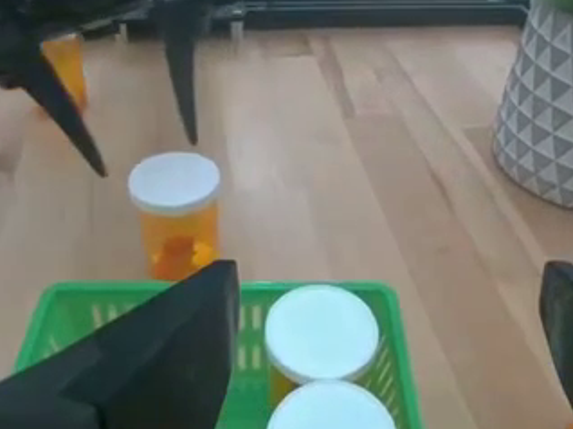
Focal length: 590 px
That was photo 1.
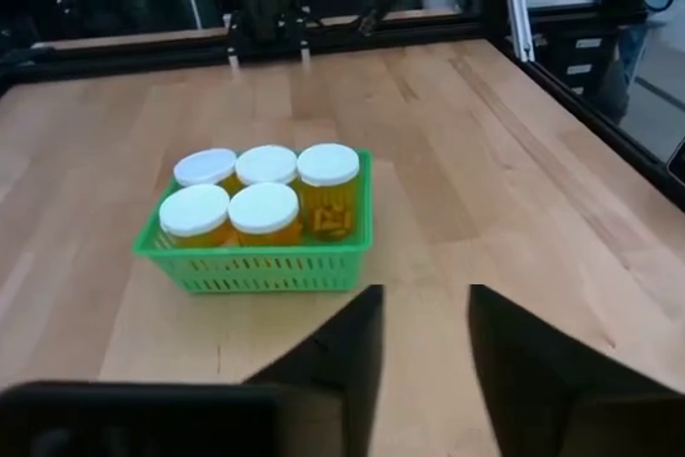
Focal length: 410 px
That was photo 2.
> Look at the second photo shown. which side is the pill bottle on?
left
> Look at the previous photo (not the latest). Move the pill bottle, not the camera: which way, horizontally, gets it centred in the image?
right
